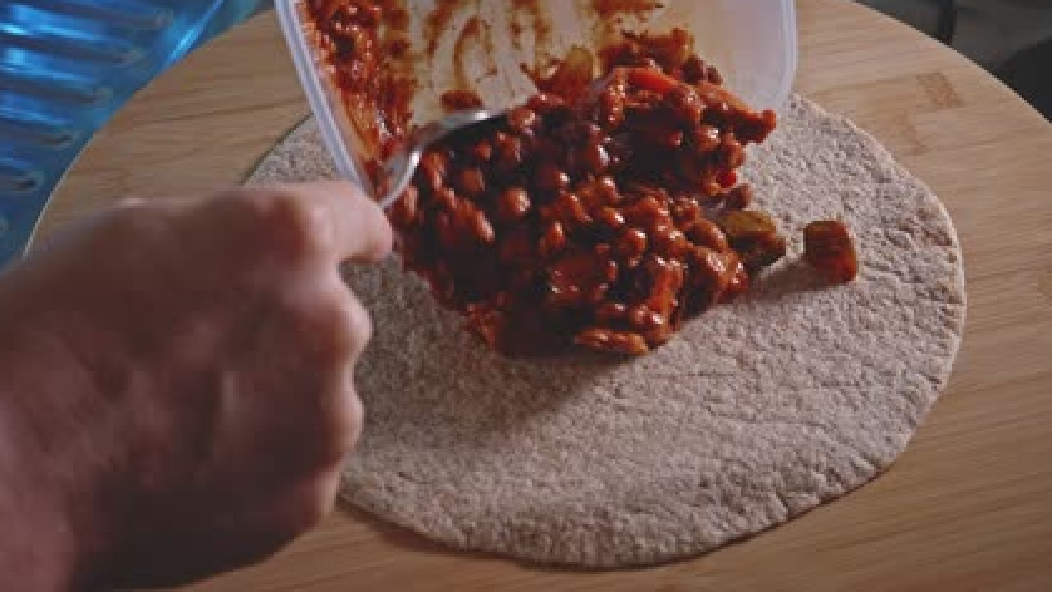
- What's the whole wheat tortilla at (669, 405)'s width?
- around 0.220 metres
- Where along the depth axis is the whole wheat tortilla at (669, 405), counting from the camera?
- around 0.789 metres
